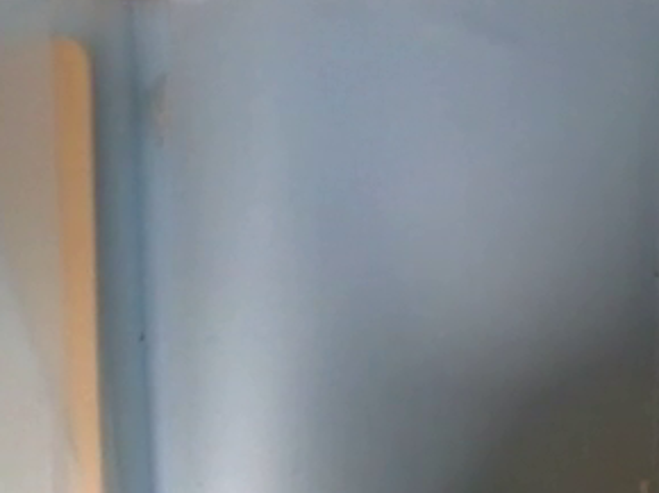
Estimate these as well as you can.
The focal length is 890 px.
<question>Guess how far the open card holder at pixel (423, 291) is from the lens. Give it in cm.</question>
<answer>8.6 cm</answer>
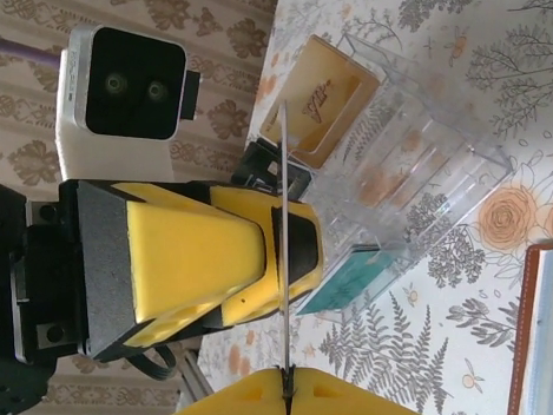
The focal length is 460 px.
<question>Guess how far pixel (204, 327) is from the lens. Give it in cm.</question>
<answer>18.9 cm</answer>
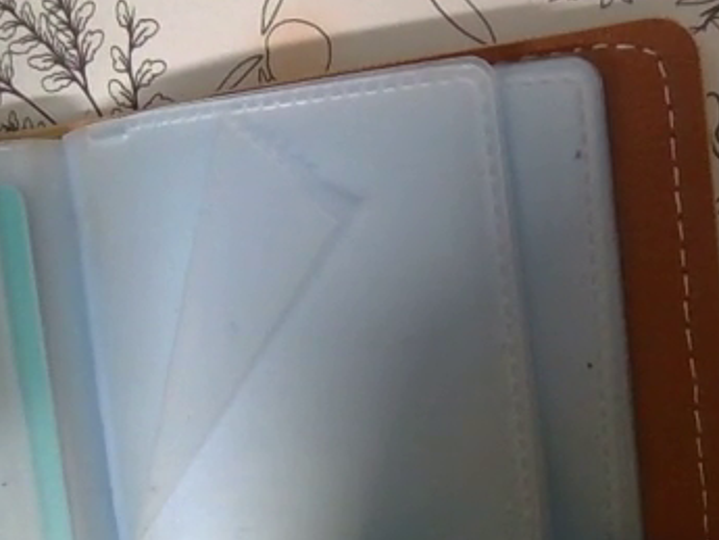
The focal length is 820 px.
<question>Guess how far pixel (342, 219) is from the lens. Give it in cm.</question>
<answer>9.7 cm</answer>
